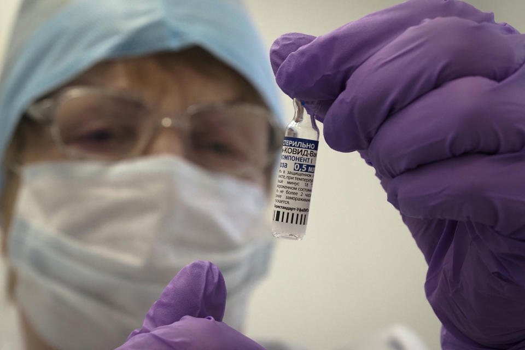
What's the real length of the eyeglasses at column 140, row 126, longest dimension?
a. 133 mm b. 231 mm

a

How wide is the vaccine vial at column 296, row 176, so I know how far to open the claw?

11 mm.

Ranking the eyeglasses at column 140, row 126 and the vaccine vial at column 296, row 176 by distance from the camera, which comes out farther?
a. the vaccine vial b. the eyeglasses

b

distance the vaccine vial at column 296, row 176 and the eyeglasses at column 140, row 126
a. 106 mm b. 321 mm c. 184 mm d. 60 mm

c

